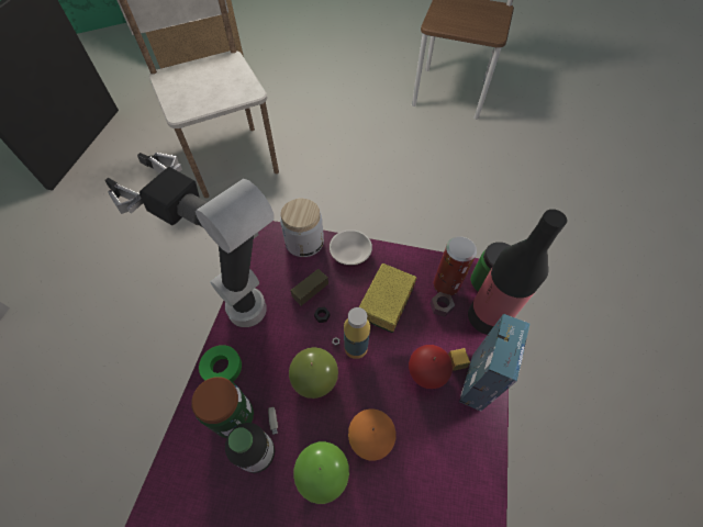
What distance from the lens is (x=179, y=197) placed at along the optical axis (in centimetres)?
72.8

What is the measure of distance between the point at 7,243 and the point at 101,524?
137.0cm

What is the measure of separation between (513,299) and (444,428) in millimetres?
242

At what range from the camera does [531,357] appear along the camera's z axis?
163.6 centimetres

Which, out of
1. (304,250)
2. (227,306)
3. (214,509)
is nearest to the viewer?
(214,509)

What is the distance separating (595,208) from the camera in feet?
6.755

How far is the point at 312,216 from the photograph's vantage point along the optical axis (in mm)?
784

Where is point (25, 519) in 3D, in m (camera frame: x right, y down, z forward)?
(-1.058, 0.833, 1.326)

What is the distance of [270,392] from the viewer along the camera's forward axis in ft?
2.308

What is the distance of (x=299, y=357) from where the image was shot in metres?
0.667

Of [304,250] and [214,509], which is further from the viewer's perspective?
[304,250]

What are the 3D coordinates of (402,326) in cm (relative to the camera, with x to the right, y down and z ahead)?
(9.7, 11.9, 77.1)

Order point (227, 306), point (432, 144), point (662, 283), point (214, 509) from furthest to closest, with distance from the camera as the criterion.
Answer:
point (432, 144) > point (662, 283) > point (227, 306) > point (214, 509)

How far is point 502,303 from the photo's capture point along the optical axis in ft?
2.174

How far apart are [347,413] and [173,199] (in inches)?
18.86

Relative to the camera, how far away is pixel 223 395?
584mm

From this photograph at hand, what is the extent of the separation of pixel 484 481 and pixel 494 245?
15.52 inches

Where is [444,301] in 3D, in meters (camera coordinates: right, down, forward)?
(0.181, 0.074, 0.797)

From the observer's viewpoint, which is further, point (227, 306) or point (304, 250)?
point (304, 250)

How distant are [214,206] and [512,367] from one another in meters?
0.431

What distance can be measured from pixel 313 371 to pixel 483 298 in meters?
0.312

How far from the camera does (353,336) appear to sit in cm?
65.6

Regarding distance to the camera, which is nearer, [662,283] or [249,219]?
[249,219]
